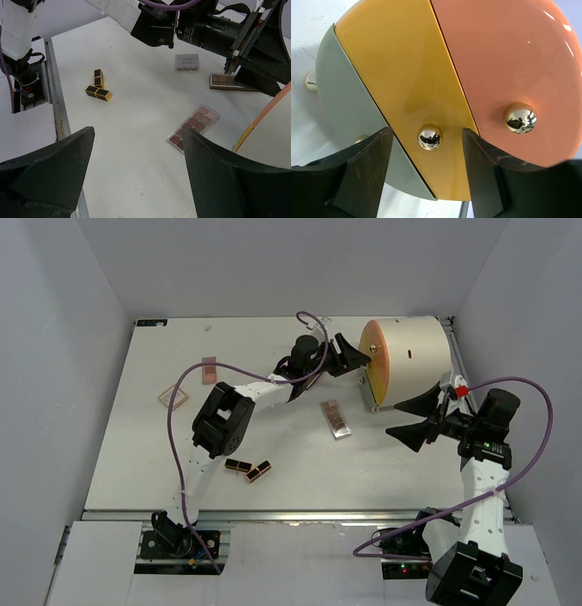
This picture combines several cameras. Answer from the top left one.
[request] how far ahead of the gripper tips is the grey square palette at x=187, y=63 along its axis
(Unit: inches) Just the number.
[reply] 14.4
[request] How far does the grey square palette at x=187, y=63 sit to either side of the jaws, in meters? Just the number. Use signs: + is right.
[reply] +0.129
